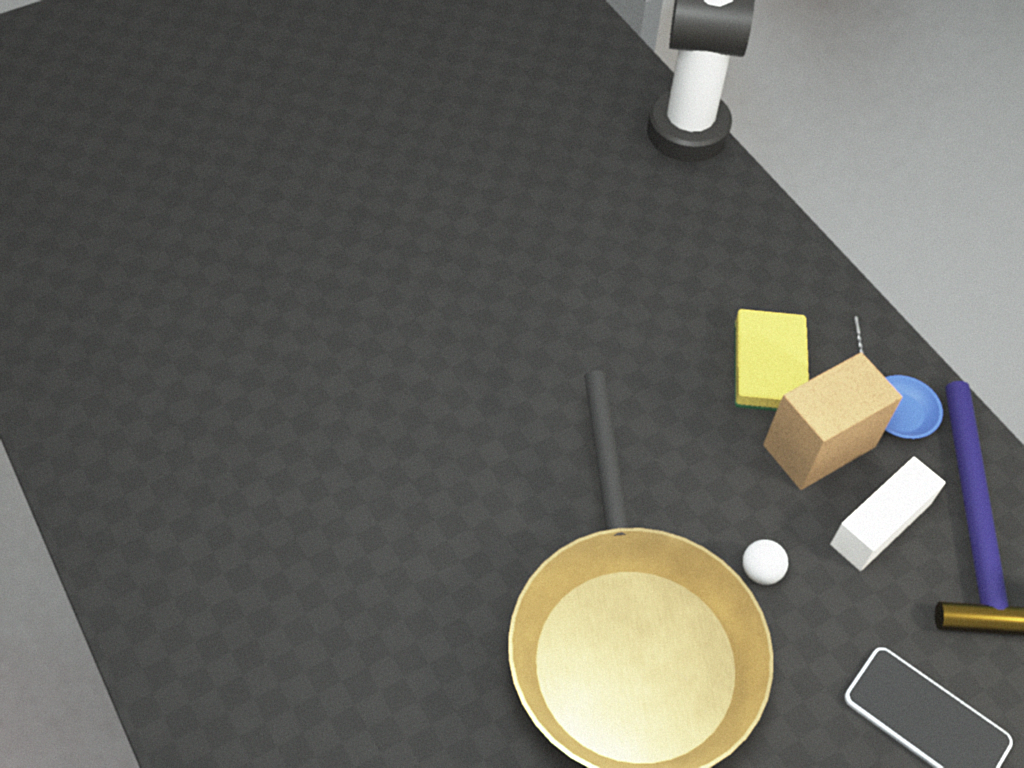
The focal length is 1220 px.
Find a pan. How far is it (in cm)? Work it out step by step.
Location: (638, 639)
Edges: (510, 662), (690, 541)
Size in the image = sqrt((690 - 510)^2 + (662 - 541)^2) = 217 px
Physical size: about 21.0 cm
Depth = focal length * physical size / size in the image = 1220 * 21.0 / 217 = 118.1 cm
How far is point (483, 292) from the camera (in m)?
1.378
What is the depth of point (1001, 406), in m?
2.243
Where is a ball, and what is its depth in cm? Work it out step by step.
Location: (765, 562)
Edges: (743, 562), (787, 562)
Size in the image = 787 - 743 = 44 px
Physical size: about 4.1 cm
Depth = focal length * physical size / size in the image = 1220 * 4.1 / 44 = 113.7 cm
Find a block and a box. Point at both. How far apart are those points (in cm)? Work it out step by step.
Block: at (887, 513), depth: about 118.4 cm
Box: at (831, 420), depth: about 118.0 cm
Gap across the image: about 10.6 cm
Depth gap = 118.4 - 118.0 = 0.4 cm
Total distance = sqrt(gap across the image^2 + depth gap^2) = sqrt(10.6^2 + 0.4^2) = 10.6 cm
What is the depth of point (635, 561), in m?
1.183
